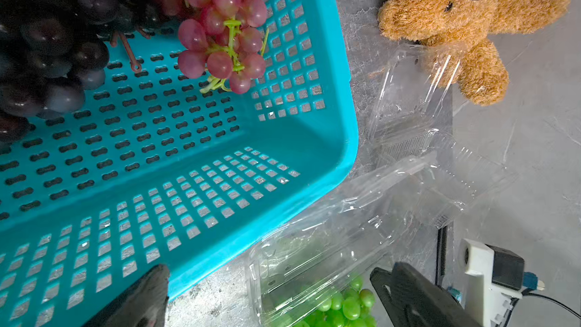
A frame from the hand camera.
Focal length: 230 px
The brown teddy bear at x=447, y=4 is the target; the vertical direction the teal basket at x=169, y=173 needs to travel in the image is up.
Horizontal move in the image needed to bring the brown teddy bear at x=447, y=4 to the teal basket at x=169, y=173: left.
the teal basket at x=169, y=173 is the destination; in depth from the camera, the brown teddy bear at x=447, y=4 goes closer
